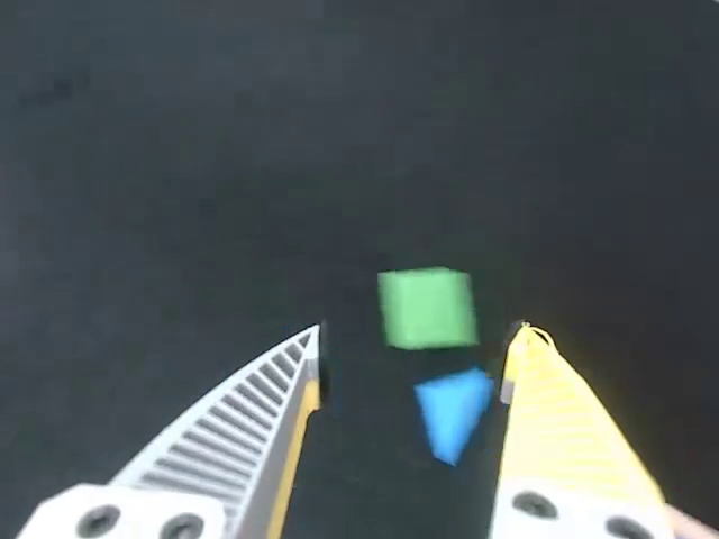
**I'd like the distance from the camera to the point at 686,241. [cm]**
26.9

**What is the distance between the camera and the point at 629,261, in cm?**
26.4

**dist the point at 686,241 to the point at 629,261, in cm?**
3.5

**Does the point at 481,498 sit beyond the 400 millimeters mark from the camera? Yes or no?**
No

